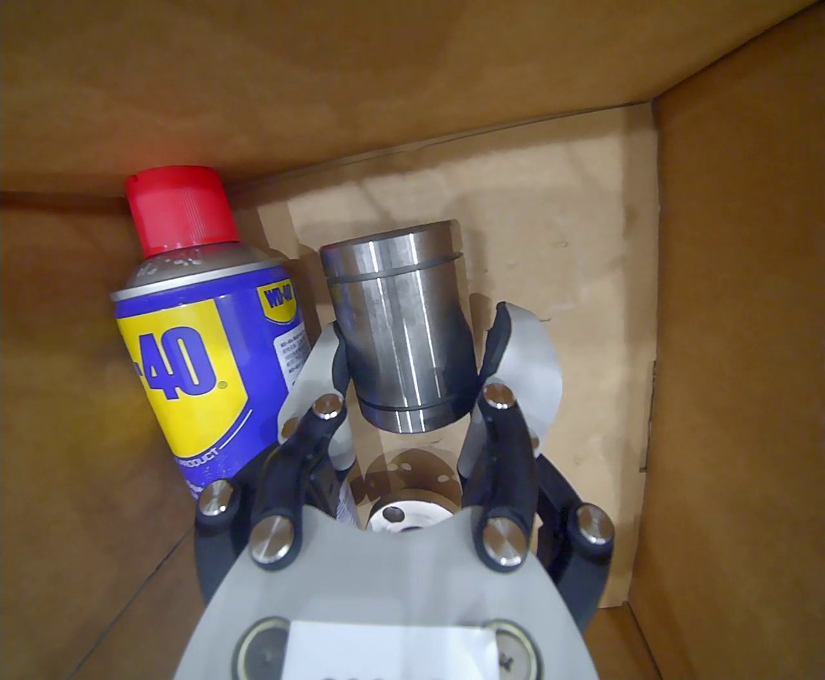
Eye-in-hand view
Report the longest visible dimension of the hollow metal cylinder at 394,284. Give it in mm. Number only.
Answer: 66
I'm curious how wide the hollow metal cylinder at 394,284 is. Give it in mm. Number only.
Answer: 43
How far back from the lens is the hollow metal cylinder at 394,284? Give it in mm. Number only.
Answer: 93
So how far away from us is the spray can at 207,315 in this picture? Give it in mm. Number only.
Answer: 98
